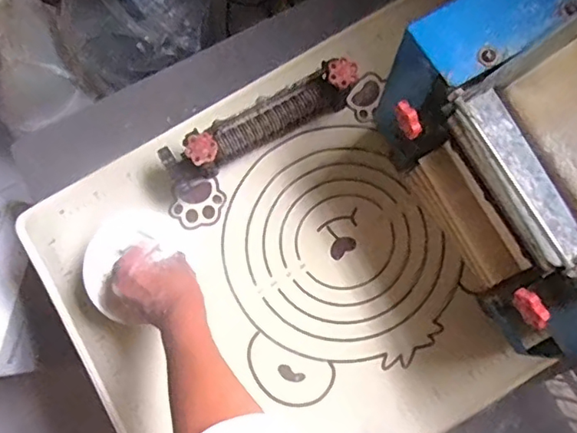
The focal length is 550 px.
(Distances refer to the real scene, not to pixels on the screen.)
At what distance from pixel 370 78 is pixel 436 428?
1.442 feet

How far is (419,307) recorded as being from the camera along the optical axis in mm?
674

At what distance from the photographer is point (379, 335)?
665 millimetres

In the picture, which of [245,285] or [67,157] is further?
[67,157]

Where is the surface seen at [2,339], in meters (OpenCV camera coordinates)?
(-0.442, 0.191, 0.852)

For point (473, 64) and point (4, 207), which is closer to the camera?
point (473, 64)

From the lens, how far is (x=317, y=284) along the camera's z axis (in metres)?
0.683

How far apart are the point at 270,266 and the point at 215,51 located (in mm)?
328

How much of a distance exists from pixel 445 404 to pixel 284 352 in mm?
199

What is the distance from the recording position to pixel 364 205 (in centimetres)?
69.8

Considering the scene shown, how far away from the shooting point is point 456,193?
63.6 cm

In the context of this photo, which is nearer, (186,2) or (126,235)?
(126,235)

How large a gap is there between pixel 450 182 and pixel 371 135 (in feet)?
0.424

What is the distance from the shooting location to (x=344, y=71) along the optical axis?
2.061 ft

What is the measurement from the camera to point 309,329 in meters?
0.673

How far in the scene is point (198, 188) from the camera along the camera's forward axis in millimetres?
706

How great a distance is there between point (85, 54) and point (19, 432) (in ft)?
3.440

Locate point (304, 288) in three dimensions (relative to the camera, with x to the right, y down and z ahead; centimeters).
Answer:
(1.9, 8.9, 68.2)

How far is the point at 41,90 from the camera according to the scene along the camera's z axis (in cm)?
106.5

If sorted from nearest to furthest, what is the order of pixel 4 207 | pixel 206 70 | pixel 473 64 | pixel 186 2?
pixel 473 64, pixel 206 70, pixel 4 207, pixel 186 2

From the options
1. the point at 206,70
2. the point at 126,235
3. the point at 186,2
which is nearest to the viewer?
the point at 126,235

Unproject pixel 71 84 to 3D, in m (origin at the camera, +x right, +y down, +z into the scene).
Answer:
(-0.418, -0.254, 1.063)

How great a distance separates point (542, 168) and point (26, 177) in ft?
2.154
